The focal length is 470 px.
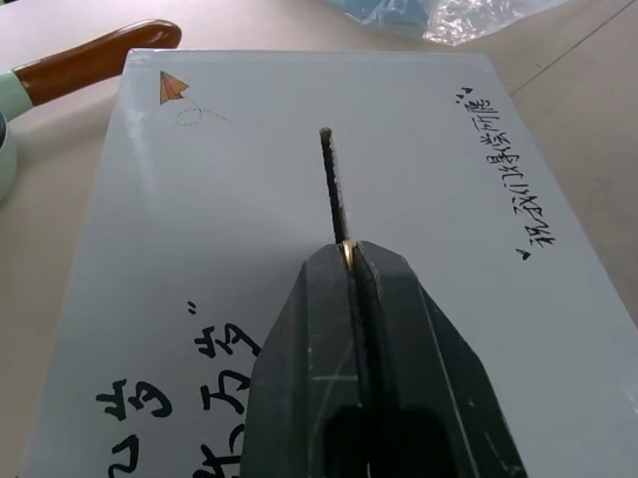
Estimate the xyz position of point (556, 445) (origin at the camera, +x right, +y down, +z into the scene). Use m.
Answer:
(0.049, 0.043, 0.095)

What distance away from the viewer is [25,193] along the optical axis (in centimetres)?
28.0

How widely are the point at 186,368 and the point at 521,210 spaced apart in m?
0.099

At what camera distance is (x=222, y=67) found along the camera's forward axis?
0.487 ft

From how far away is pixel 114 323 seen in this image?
9.6 centimetres

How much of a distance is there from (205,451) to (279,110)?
0.097m

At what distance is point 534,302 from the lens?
0.115 metres

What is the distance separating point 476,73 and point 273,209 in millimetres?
96

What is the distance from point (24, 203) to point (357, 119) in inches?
9.33

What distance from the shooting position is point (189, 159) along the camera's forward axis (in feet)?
0.407

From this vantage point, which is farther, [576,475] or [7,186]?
[7,186]

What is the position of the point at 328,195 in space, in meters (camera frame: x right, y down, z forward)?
(0.002, -0.012, 0.123)

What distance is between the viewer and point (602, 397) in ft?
0.337

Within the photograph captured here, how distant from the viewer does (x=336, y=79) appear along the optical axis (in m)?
0.151

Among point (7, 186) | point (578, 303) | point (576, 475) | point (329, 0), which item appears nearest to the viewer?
point (576, 475)

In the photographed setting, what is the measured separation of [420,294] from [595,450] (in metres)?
0.057

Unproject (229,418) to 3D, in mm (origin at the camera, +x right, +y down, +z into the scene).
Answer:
(-18, 35, 89)

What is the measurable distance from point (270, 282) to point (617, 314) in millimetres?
88

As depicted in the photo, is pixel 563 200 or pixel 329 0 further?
pixel 329 0

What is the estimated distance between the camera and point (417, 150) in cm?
13.7

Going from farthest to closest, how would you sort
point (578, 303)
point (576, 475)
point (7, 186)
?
point (7, 186) > point (578, 303) > point (576, 475)

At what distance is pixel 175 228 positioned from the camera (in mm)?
111
